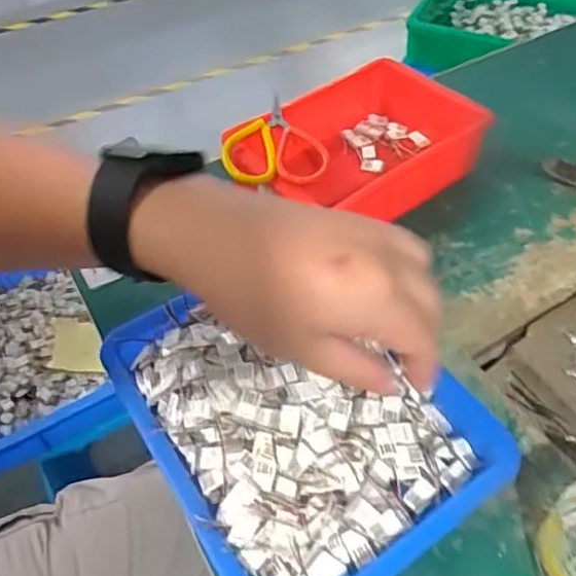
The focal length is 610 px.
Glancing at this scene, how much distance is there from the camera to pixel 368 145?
546mm

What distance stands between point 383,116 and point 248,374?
0.315m

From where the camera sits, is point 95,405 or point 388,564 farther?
point 95,405

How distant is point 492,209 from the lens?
1.651 ft

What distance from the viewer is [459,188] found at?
0.523m

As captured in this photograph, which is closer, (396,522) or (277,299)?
(277,299)

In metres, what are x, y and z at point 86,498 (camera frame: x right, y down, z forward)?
(-0.178, 0.185, 0.556)

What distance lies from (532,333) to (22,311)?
2.006 ft

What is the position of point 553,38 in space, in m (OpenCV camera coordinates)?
(0.297, -0.279, 0.661)

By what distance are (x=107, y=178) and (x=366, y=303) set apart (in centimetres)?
12.5

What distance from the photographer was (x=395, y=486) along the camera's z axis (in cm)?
35.4

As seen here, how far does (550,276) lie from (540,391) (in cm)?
9.4

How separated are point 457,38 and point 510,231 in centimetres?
36.7

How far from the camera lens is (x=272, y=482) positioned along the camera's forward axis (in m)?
0.341

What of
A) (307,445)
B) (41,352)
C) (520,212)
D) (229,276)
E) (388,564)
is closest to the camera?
(229,276)

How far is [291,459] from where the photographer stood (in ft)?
1.139

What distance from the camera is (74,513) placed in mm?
539

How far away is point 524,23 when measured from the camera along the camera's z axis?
87.6cm

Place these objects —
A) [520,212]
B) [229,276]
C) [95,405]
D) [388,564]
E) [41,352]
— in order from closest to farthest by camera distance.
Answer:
[229,276] < [388,564] < [520,212] < [95,405] < [41,352]

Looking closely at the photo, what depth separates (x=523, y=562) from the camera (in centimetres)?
33.7

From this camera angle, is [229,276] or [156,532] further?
[156,532]

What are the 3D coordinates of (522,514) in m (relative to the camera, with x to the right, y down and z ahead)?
(0.131, 0.126, 0.353)

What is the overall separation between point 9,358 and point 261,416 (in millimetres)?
485
